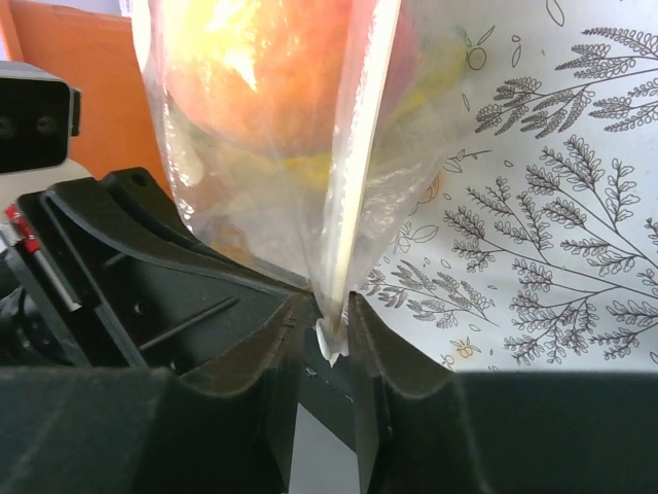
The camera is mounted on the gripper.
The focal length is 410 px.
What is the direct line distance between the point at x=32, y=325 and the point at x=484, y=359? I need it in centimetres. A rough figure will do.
roughly 23 centimetres
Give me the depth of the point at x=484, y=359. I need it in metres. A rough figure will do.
roughly 0.21 metres
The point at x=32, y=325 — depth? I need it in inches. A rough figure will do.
roughly 7 inches
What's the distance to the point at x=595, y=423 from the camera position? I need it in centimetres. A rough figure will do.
roughly 3 centimetres
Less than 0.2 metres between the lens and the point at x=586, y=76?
yes
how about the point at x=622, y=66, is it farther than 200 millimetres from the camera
no
